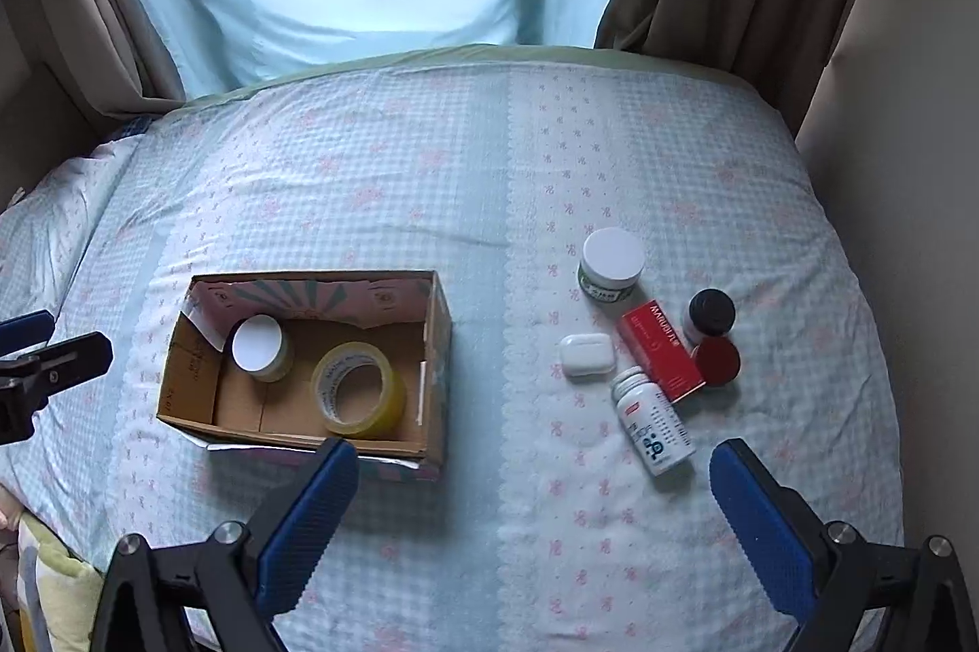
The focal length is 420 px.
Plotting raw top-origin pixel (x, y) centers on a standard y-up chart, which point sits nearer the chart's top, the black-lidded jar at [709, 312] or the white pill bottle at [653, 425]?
the white pill bottle
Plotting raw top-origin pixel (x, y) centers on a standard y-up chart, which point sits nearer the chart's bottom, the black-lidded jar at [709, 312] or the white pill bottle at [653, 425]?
the black-lidded jar
